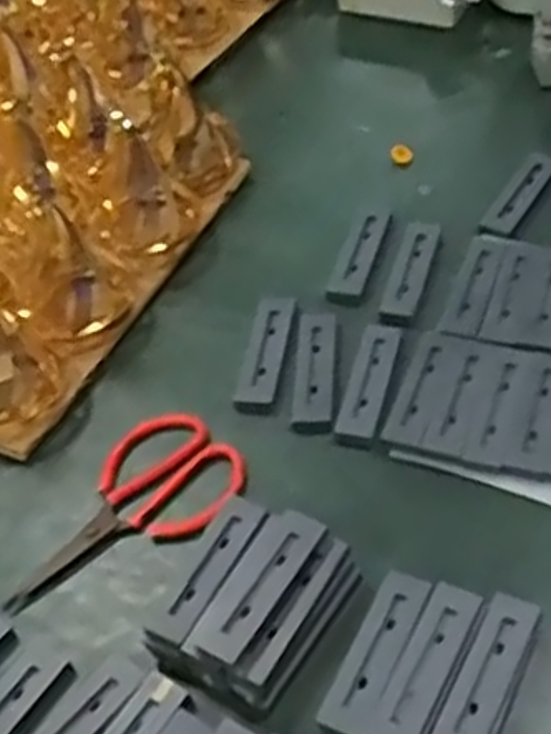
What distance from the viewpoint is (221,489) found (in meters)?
0.755

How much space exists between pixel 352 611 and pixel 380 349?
0.701 ft

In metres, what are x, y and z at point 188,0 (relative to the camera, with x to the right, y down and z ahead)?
(-0.088, -0.376, 1.092)

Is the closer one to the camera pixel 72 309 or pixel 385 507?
pixel 385 507

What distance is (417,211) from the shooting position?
90.1 cm

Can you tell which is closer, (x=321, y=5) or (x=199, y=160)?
(x=199, y=160)

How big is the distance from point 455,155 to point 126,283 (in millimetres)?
316

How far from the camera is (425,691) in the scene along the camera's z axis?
0.610m

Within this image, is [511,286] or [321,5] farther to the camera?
[321,5]

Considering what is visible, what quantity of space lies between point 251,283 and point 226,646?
335 millimetres

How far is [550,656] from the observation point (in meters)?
0.637

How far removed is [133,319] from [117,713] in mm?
325

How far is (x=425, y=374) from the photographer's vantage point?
78.2cm

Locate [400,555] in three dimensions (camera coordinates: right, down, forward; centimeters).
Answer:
(8.5, 12.8, 69.9)

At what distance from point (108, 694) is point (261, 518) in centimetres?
14.6

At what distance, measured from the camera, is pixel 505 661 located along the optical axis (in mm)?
614

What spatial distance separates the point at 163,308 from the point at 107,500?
184mm

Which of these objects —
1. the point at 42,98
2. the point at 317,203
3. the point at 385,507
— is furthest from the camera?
the point at 42,98

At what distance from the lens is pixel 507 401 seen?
75.5cm

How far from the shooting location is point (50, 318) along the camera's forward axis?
846mm

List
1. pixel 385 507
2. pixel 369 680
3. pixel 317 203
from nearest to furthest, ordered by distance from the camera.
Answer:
pixel 369 680, pixel 385 507, pixel 317 203

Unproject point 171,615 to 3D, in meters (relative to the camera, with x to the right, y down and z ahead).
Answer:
(-0.066, 0.158, 0.669)

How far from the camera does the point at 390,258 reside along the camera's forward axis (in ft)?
2.864
